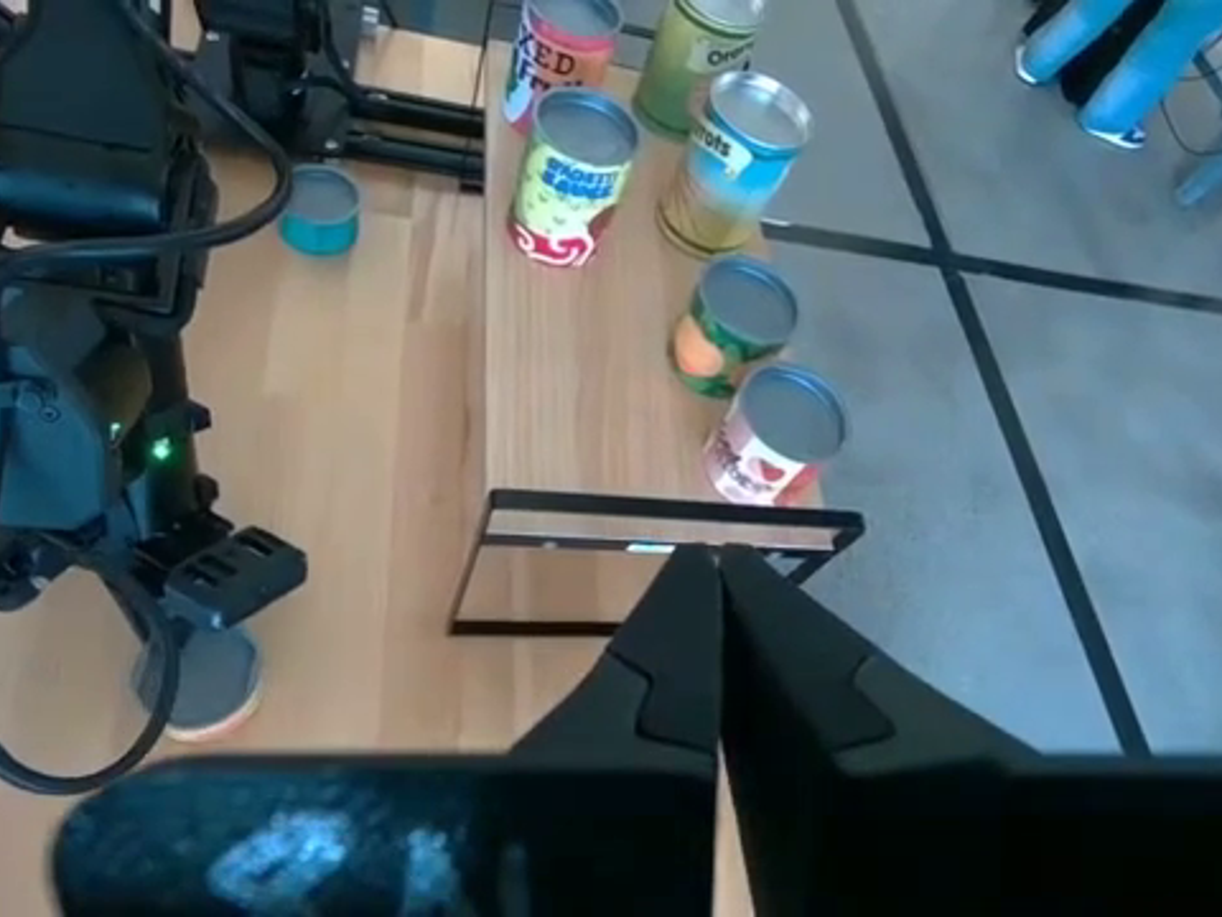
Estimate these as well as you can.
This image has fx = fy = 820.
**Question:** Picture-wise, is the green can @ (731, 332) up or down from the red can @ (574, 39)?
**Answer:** down

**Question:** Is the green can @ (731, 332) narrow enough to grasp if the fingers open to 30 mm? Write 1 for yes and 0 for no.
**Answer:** 0

